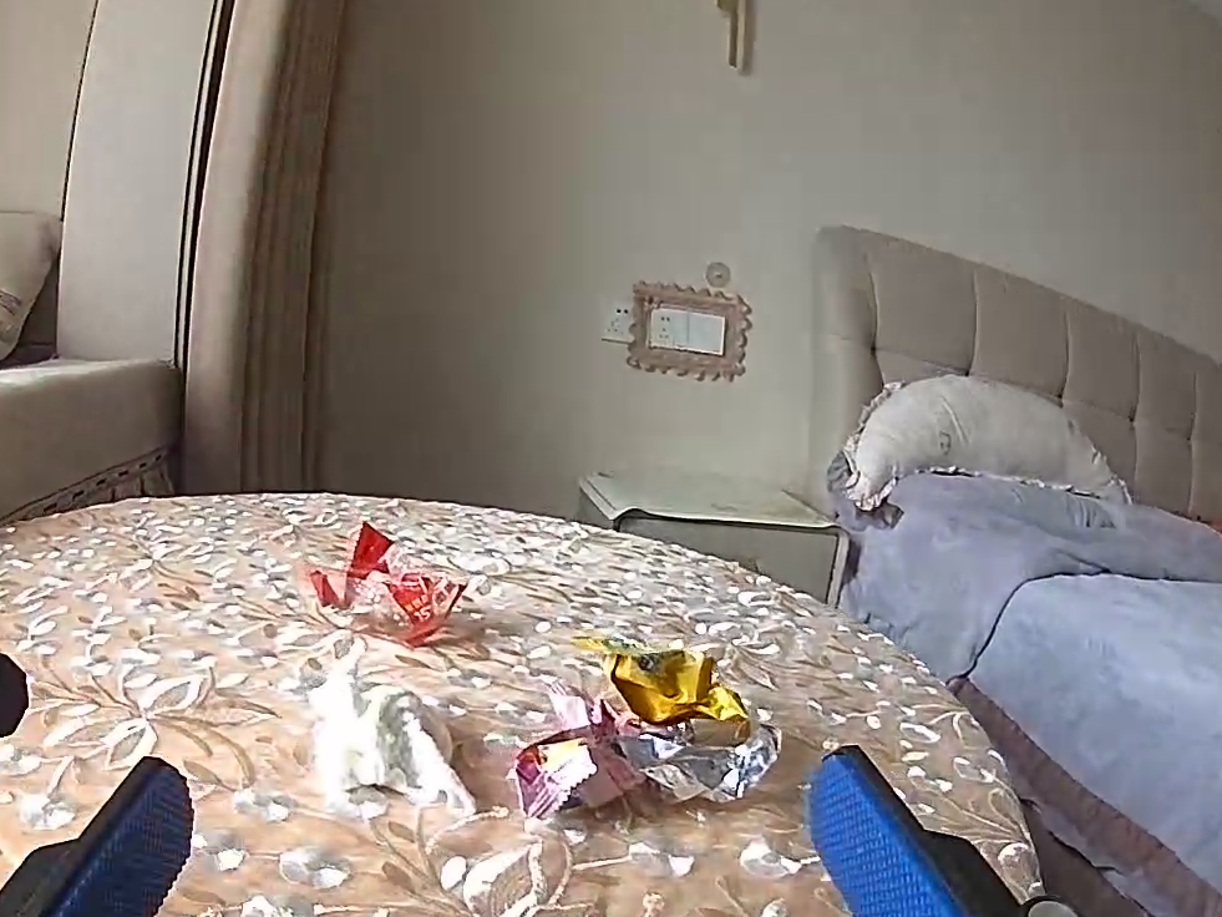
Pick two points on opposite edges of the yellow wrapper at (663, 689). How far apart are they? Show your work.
Real size ~ 3.1 cm
Edge pixels: (657, 724), (672, 649)
Size in pixels = sqrt((672 - 657)**2 + (724 - 649)**2) = 76 px
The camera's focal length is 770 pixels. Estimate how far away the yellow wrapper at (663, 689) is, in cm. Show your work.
Distance = focal length * real size / size in pixels = 770 * 3.1 / 76 = 31.4 cm
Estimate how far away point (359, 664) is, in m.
0.414
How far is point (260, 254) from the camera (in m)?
1.052
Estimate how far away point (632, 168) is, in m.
1.476
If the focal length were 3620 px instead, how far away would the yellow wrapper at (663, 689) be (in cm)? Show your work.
Distance = focal length * real size / size in pixels = 3620 * 3.1 / 76 = 147.7 cm
